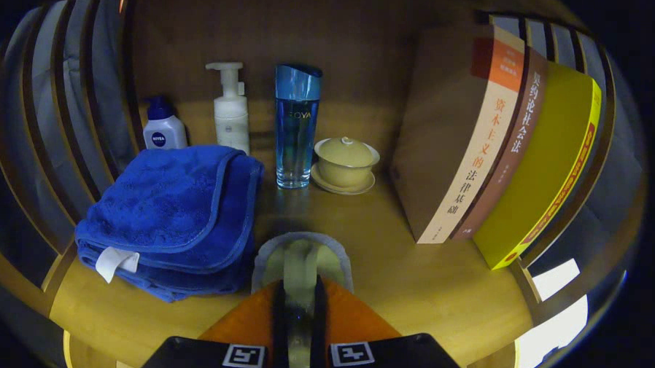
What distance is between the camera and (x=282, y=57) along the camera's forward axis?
267 millimetres

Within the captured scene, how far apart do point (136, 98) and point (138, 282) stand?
1.010 feet

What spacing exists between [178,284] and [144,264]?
3.7 cm

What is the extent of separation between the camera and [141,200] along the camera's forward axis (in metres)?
0.162

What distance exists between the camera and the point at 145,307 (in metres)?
0.136

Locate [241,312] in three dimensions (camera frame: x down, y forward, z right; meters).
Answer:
(0.070, 0.092, -0.039)

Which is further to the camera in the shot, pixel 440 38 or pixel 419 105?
pixel 419 105

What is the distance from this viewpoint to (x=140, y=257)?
0.140 meters

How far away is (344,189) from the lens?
31.1cm

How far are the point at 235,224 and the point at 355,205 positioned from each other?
17.2 centimetres

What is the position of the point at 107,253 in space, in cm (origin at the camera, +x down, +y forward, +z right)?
(6.8, 12.7, -18.2)

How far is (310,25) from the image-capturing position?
0.242 meters

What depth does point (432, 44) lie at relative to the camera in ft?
0.712

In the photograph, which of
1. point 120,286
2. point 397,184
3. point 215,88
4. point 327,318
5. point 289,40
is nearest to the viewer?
point 327,318

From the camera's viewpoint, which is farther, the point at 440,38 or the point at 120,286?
the point at 440,38

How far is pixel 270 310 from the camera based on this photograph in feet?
0.318

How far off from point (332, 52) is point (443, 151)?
19.9 centimetres

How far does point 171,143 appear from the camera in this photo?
28.0 centimetres

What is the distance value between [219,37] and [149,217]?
26.9 cm

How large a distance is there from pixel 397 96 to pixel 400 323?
1.058ft

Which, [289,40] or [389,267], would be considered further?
[289,40]

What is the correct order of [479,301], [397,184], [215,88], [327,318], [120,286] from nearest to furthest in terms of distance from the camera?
1. [327,318]
2. [120,286]
3. [479,301]
4. [215,88]
5. [397,184]

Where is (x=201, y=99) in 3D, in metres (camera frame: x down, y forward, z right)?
(-0.141, 0.286, -0.175)
